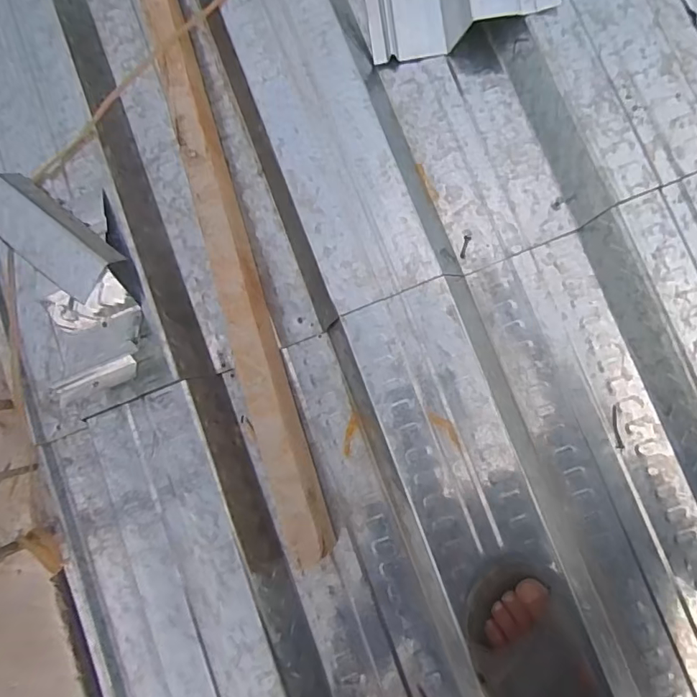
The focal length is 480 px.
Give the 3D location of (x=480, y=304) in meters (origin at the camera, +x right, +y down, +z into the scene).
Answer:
(0.162, -0.054, 0.568)

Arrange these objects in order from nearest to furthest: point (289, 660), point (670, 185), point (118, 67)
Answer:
point (670, 185) < point (289, 660) < point (118, 67)

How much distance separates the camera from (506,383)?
557 mm

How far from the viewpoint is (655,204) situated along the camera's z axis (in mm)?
496

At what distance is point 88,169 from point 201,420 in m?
0.337

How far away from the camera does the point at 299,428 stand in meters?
0.567

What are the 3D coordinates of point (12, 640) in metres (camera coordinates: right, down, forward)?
(-0.461, 0.403, 0.696)

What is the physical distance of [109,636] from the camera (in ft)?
2.057

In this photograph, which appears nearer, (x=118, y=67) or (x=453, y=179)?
(x=453, y=179)

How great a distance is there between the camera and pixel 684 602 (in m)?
0.514

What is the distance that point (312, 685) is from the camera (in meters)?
0.559

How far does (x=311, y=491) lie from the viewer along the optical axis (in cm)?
54.4

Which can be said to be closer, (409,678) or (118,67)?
(409,678)

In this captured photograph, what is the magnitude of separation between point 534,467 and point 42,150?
714mm

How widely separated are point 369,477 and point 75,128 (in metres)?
0.553

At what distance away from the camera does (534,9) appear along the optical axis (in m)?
0.532

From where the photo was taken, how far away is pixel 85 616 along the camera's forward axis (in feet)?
2.073

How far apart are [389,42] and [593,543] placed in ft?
2.172

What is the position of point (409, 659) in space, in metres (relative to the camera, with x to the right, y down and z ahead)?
(0.074, 0.368, 0.565)

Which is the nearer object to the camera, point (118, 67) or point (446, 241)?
point (446, 241)

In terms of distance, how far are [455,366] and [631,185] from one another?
27.3 cm

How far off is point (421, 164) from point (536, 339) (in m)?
0.259

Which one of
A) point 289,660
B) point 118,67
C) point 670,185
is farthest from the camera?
point 118,67
